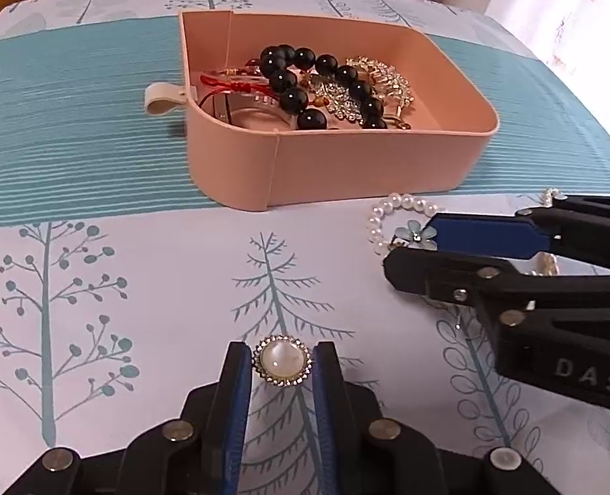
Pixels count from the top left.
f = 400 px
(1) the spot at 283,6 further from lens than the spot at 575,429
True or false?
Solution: True.
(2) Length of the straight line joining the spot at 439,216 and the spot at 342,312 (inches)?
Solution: About 2.5 in.
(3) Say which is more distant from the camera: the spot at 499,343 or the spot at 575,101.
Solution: The spot at 575,101.
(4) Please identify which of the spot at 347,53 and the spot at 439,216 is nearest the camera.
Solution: The spot at 439,216.
